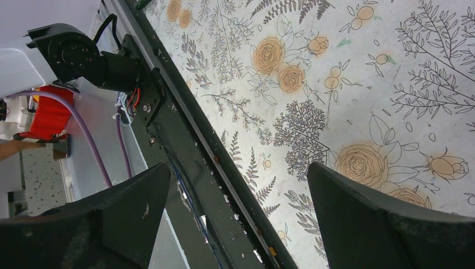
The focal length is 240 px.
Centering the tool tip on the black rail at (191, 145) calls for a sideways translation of 2.7 inches left.
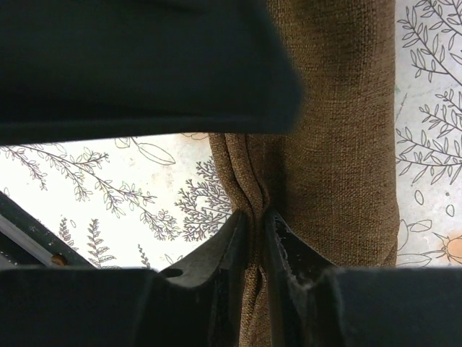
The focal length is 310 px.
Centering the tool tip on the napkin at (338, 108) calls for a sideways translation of 1.2 inches right.
